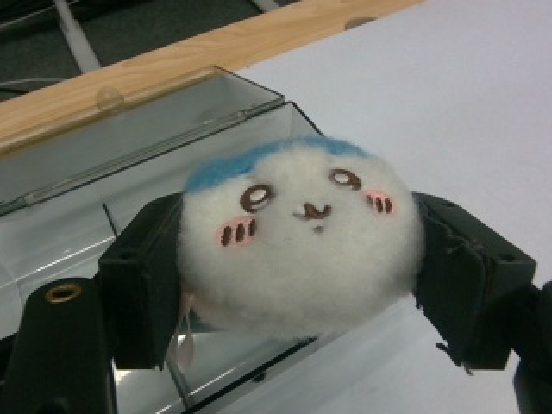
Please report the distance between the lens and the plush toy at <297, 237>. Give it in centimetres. The camera is 7.0 centimetres from the plush toy at <297, 237>.
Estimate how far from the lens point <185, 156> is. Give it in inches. That's 8.4 inches.
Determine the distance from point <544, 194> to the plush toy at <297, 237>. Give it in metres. They're about 0.241 metres apart.
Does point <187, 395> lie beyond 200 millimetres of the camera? nope
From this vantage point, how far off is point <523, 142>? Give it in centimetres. It's about 27.0 centimetres away.
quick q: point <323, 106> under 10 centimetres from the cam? nope
